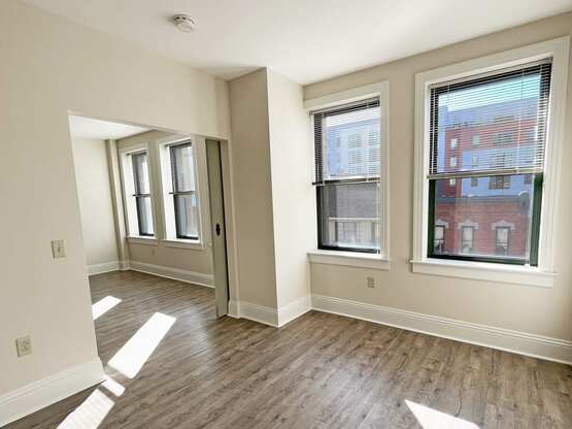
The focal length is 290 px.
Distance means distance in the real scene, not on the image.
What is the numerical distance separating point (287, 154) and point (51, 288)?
2.35m

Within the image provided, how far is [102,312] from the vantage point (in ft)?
12.6

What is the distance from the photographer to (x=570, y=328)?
2.21 metres

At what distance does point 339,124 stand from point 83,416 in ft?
11.2

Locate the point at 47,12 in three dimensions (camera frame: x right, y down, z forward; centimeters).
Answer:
(-163, -139, 206)

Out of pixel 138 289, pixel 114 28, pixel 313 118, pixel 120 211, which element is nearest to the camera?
pixel 114 28

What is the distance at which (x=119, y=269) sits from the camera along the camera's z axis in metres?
6.22

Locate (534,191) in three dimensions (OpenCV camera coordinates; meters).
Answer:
(2.09, -0.20, 2.36)

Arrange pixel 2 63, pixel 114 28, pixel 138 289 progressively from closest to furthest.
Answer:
pixel 2 63
pixel 114 28
pixel 138 289

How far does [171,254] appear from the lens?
5.31 meters

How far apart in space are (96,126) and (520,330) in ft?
20.2

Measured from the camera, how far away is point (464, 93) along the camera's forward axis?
2604 millimetres

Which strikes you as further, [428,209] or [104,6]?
[428,209]

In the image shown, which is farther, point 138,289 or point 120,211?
point 120,211

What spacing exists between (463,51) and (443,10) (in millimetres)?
615

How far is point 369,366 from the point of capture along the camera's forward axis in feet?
7.78

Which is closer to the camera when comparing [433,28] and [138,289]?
[433,28]

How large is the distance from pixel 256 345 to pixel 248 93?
8.48ft

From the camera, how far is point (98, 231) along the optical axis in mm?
6019

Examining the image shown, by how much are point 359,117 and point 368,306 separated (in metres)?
2.12

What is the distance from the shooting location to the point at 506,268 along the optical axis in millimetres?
2410

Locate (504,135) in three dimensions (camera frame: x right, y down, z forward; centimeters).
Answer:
(189, -68, 244)

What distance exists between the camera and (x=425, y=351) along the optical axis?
2547 millimetres
